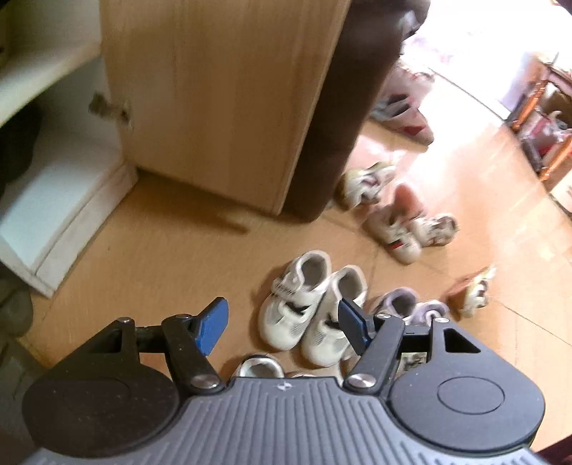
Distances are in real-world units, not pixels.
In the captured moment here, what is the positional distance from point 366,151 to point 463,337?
26.38 inches

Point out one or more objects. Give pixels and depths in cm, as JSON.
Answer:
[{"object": "floor", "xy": [150, 258], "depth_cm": 40.6}]

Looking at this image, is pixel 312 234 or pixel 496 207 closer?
pixel 312 234

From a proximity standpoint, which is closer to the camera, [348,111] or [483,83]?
[348,111]

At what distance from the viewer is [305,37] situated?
18.6 cm

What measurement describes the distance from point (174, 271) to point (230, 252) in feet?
0.326

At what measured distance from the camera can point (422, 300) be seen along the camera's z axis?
46.6 cm

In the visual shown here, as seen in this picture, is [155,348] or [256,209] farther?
[256,209]

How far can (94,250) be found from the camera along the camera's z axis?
1.269 ft

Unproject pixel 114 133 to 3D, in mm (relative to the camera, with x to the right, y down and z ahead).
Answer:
(-280, -176, 355)

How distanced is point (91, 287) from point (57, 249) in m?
0.087

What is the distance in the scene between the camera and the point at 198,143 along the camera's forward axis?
0.330 metres

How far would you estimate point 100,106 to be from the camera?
0.310 meters

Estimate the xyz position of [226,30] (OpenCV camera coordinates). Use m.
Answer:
(-0.054, -0.197, 0.193)

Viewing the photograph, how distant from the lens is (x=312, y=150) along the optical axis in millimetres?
365

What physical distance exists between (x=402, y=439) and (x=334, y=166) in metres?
0.382

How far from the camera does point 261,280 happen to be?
427mm

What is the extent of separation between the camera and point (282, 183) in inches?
13.76
